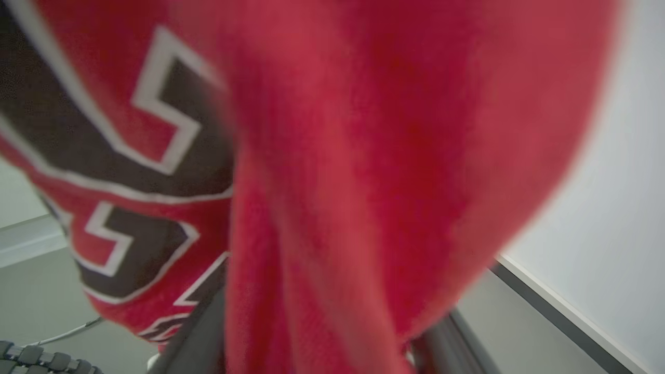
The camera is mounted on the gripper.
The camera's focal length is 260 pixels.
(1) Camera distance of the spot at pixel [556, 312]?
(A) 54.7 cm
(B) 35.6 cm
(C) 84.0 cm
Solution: (A) 54.7 cm
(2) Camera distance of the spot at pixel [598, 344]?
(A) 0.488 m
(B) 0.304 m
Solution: (A) 0.488 m
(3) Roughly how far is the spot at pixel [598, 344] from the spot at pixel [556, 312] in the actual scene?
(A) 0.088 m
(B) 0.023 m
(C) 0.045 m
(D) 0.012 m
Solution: (A) 0.088 m
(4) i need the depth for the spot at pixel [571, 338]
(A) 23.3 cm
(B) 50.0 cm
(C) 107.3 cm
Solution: (B) 50.0 cm
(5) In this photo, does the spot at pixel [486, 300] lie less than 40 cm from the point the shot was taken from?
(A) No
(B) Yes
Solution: (A) No
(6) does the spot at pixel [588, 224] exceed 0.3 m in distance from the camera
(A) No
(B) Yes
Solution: (B) Yes
